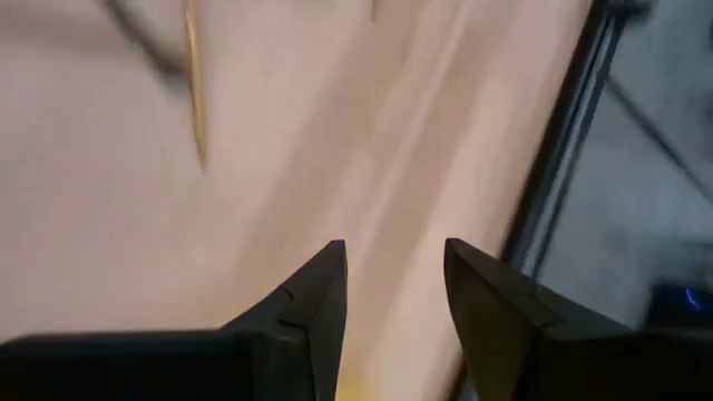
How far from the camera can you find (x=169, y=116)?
231 mm

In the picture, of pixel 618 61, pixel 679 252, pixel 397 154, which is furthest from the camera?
pixel 679 252

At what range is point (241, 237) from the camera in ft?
0.84

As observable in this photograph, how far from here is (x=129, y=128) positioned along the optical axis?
22.1 centimetres

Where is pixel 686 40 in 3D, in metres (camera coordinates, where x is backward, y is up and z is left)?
(-2.450, 1.106, -2.278)

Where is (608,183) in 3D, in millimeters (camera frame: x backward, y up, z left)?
(-2093, 112, -1492)

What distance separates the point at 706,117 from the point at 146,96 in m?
3.71

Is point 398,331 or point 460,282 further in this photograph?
point 398,331

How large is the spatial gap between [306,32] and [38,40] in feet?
0.53

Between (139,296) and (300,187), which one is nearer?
(139,296)

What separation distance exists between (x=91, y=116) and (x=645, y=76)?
2.92 m

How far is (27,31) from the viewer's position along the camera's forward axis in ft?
0.65

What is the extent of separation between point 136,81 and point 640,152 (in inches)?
110.88

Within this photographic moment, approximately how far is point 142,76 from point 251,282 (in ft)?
0.50

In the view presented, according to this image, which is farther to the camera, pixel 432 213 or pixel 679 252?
pixel 679 252

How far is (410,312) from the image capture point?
1.078ft

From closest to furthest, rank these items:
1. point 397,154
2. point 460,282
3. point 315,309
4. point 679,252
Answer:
1. point 315,309
2. point 460,282
3. point 397,154
4. point 679,252

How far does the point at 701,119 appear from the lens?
8.586ft

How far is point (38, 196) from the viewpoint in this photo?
20.2cm

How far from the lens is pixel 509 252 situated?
378 millimetres

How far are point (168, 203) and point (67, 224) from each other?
0.06m

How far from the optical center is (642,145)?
2261 mm

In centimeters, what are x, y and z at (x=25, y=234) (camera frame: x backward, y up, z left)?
(-20.0, -1.8, 18.4)
